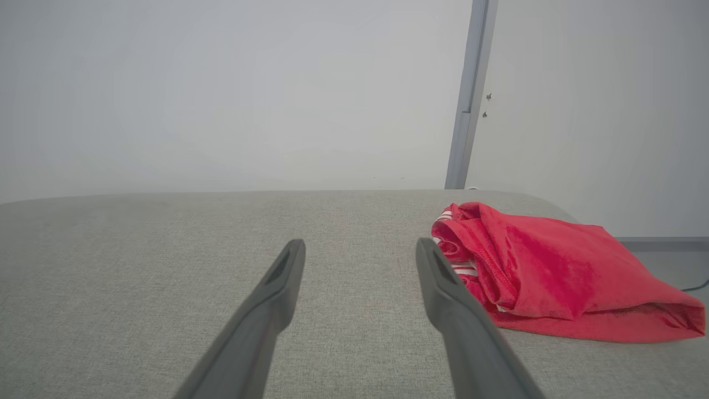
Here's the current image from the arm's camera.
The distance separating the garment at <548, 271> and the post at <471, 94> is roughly 16.9 inches.
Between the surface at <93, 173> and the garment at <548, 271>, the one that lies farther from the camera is the surface at <93, 173>.
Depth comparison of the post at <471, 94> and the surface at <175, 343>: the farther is the post at <471, 94>.
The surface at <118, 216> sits 15.4 inches from the camera.
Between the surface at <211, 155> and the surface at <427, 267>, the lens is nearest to the surface at <427, 267>.
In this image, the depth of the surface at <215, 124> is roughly 21.4 inches.
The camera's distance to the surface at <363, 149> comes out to 23.2 inches.
